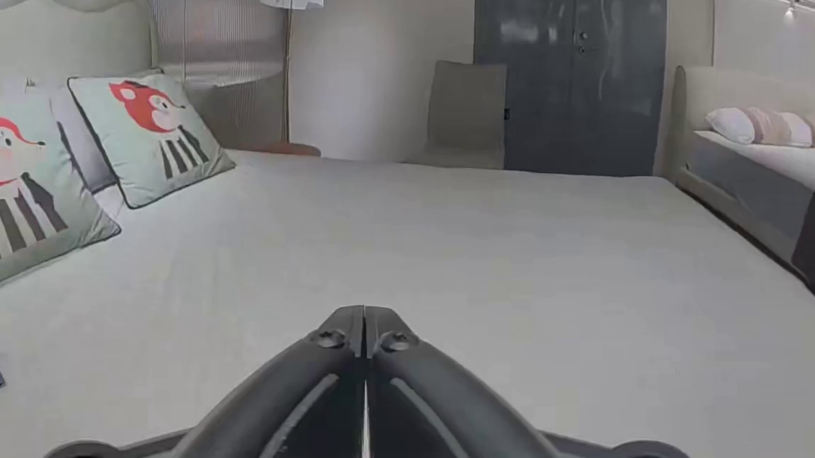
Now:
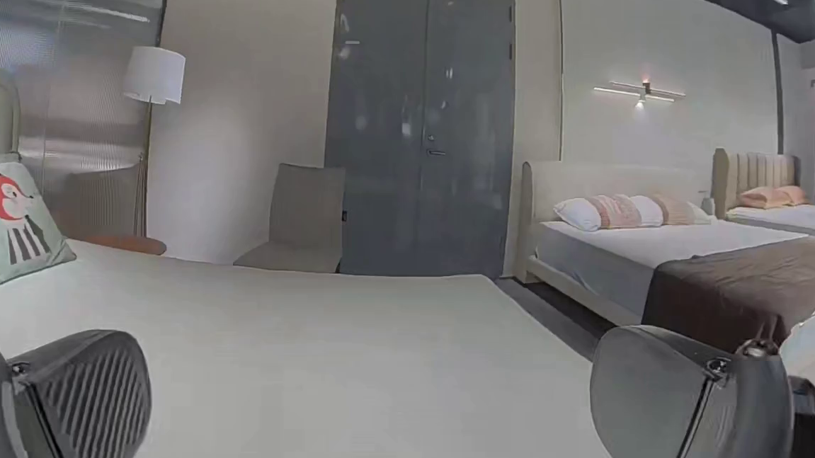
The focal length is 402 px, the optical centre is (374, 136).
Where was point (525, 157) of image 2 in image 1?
[678, 60]
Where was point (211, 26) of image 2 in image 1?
out of view
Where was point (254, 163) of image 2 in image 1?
[401, 64]
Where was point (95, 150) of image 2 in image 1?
[231, 67]
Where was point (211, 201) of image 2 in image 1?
[357, 105]
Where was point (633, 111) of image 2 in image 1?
[783, 19]
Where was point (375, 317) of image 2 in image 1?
[575, 217]
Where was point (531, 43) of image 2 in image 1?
out of view
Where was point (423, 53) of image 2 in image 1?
out of view
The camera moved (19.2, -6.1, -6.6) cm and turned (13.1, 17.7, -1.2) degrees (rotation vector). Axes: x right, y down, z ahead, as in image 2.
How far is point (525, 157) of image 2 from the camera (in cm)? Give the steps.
Same point in image 1: (678, 60)
Lens distortion: too large to triangulate
Depth ≈ 305.8 cm
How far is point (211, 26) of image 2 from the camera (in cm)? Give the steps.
Same point in image 1: out of view, so can't triangulate
Depth ≈ 285.6 cm
